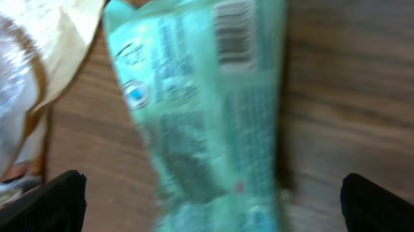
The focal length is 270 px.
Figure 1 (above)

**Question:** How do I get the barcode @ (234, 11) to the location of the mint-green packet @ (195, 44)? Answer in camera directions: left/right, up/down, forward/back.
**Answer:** 15 mm to the left, then 12 mm down, then 6 mm forward

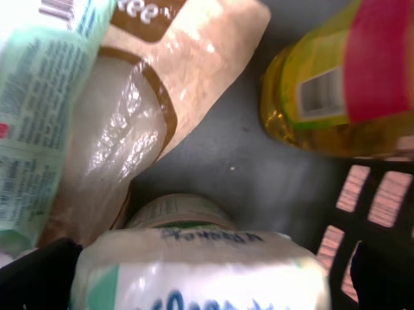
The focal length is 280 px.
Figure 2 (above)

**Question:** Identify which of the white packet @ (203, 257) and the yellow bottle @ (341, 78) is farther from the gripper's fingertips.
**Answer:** the yellow bottle

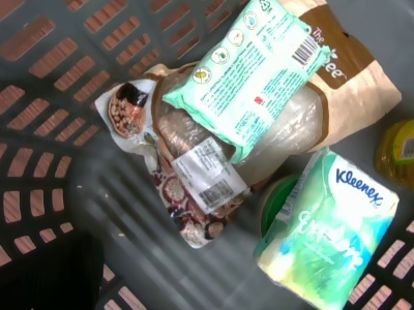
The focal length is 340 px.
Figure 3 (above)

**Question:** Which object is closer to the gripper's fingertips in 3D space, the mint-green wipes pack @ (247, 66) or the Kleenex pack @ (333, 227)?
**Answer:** the Kleenex pack

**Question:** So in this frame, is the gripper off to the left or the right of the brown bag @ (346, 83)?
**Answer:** left

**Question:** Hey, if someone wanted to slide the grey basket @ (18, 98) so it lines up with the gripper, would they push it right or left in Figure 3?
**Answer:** right

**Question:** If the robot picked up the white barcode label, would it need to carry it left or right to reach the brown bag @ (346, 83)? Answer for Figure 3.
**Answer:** right

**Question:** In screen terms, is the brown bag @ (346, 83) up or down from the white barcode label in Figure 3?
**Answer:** up

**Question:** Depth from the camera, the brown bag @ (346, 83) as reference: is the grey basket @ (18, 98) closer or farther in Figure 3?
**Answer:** closer

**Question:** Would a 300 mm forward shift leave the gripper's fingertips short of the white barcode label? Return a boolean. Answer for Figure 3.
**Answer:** false

